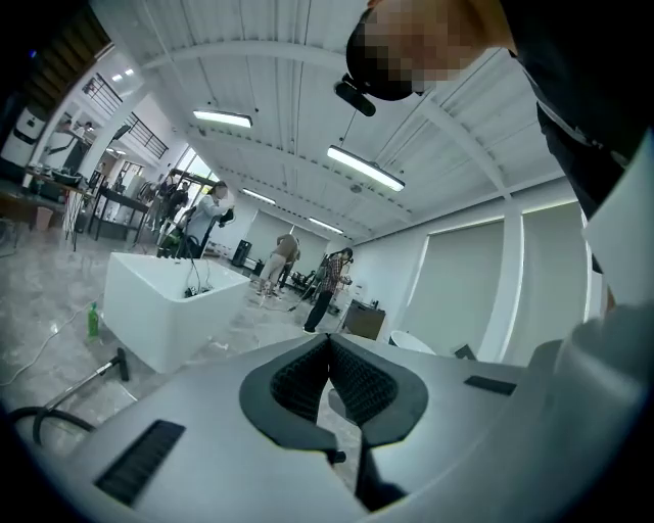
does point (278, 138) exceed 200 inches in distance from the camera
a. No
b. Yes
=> a.
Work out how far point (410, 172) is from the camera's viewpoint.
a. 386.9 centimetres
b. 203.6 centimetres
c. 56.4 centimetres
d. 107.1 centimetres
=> b.
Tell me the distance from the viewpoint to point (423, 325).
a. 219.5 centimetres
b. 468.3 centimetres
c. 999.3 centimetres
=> a.
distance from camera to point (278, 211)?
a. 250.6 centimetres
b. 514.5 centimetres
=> b.
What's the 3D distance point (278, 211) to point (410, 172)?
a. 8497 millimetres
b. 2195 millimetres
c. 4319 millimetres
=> c.
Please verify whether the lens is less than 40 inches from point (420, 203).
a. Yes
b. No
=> b.
